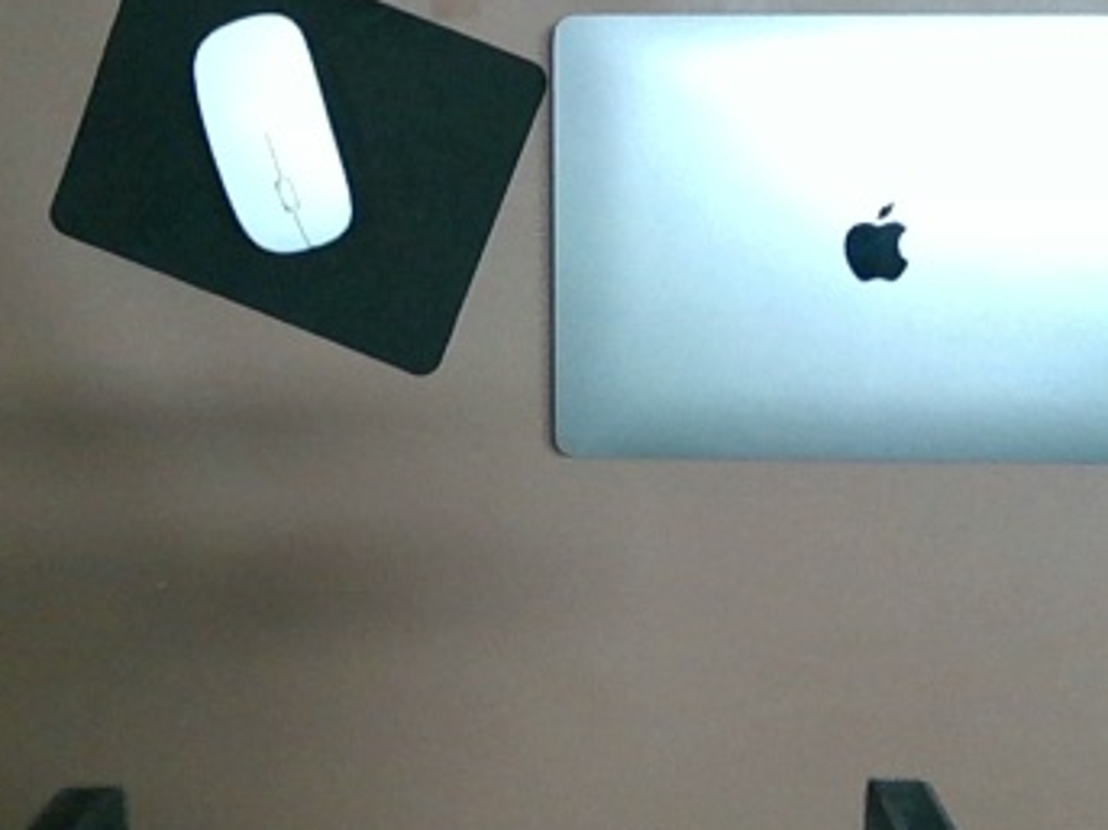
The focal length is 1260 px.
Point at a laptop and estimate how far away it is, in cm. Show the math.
Pixel: (889, 240)
Opposite edges: (880, 17), (880, 460)
Apparent span = 460 - 17 = 443 px
Actual span ~ 20.9 cm
Depth = focal length * actual span / apparent span = 1260 * 20.9 / 443 = 59.4 cm
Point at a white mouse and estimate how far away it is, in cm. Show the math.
Pixel: (253, 66)
Opposite edges: (236, 19), (303, 249)
Apparent span = sqrt((303 - 236)**2 + (249 - 19)**2) = 240 px
Actual span ~ 11.2 cm
Depth = focal length * actual span / apparent span = 1260 * 11.2 / 240 = 58.8 cm
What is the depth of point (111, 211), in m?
0.619
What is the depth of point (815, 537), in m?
0.619
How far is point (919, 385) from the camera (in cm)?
60.0
